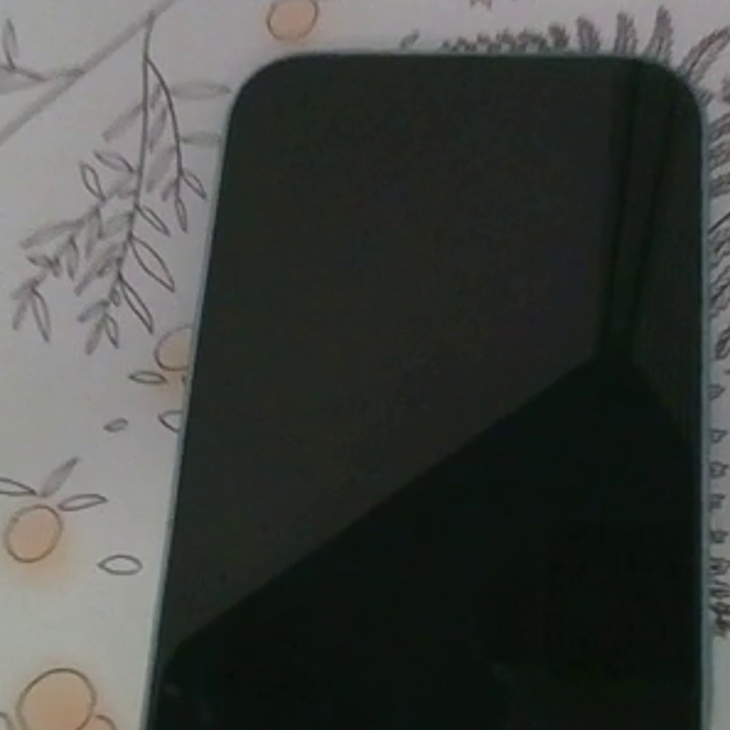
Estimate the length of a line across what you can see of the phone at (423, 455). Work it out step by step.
Real size ≈ 7.1 cm
Edge pixels: (183, 455), (699, 455)
Size in the image = 699 - 183 = 516 px
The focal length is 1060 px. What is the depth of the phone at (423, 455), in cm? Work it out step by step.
Distance from the camera = focal length * real size / size in the image = 1060 * 7.1 / 516 = 14.6 cm
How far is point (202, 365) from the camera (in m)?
0.15
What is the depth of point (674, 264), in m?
0.14
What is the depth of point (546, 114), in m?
0.15
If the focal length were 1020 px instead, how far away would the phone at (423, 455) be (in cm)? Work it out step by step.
Distance from the camera = focal length * real size / size in the image = 1020 * 7.1 / 516 = 14.0 cm
